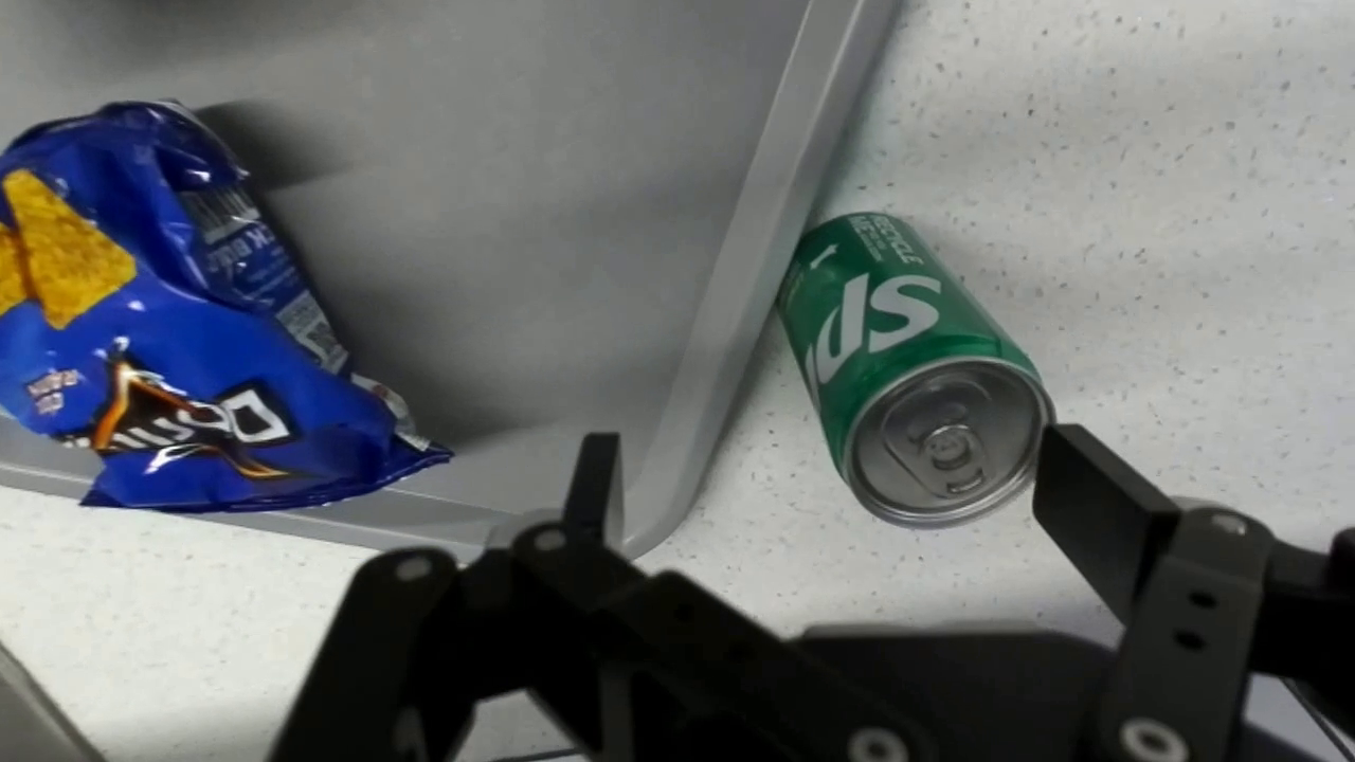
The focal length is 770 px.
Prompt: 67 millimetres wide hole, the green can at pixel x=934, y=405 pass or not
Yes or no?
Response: yes

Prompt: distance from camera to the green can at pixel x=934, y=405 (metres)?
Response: 0.189

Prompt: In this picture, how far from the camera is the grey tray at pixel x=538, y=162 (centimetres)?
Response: 25.3

